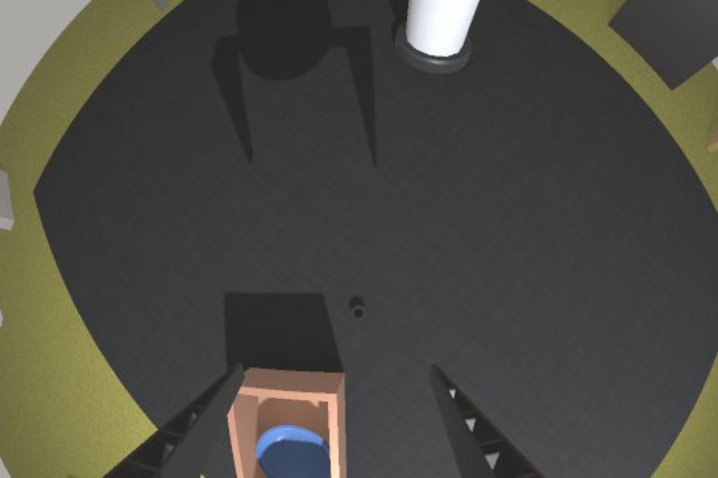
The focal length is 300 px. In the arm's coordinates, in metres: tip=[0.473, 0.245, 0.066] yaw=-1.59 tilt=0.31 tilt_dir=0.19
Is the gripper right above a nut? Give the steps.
Nut: at (362, 316)
Going straight down, the gripper lands at: (351, 338)
Gap right in the image ≈ 0.011 m
Gap up in the image ≈ 0.020 m
Image right, in the arm's axes = (cos(yaw), sin(yaw)) = (cos(-1.59), sin(-1.59)) = (-0.019, -1.000)
Image up, in the arm's axes = (-sin(yaw), cos(yaw)) = (1.000, -0.019)
Move = gap right × image right + gap up × image up = 0.011 × (-0.019, -1.000) + 0.020 × (1.000, -0.019) = (0.020, -0.011) m
Goal = tip + move = (0.473, 0.245) + (0.020, -0.011) = (0.493, 0.234) m
Length of the move = √(0.020² + (-0.011)²) = 0.023 m
Lined up (within 0.02 m)? 0.023 ≥ 0.02, so no
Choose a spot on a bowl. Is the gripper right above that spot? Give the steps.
Bowl: at (294, 457)
Going straight down, the gripper lands at: (351, 338)
Gap right in the image ≈ -0.058 m
Gap up in the image ≈ -0.127 m
Image right, in the arm's axes = (cos(yaw), sin(yaw)) = (cos(-1.59), sin(-1.59)) = (-0.019, -1.000)
Image up, in the arm's axes = (-sin(yaw), cos(yaw)) = (1.000, -0.019)
Move = gap right × image right + gap up × image up = -0.058 × (-0.019, -1.000) + (-0.127) × (1.000, -0.019) = (-0.126, 0.060) m
Goal = tip + move = (0.473, 0.245) + (-0.126, 0.060) = (0.347, 0.305) m
Length of the move = √((-0.126)² + 0.060²) = 0.140 m
Lined up (within 0.02 m)? 0.140 ≥ 0.02, so no
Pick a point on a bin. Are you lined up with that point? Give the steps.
Bin: at (276, 412)
Going straight down, the gripper lands at: (351, 338)
Gap right in the image ≈ -0.075 m
Gap up in the image ≈ -0.078 m
Image right, in the arm's axes = (cos(yaw), sin(yaw)) = (cos(-1.59), sin(-1.59)) = (-0.019, -1.000)
Image up, in the arm's axes = (-sin(yaw), cos(yaw)) = (1.000, -0.019)
Move = gap right × image right + gap up × image up = -0.075 × (-0.019, -1.000) + (-0.078) × (1.000, -0.019) = (-0.077, 0.076) m
Goal = tip + move = (0.473, 0.245) + (-0.077, 0.076) = (0.396, 0.321) m
Length of the move = √((-0.077)² + 0.076²) = 0.108 m
Lined up (within 0.02 m)? 0.108 ≥ 0.02, so no
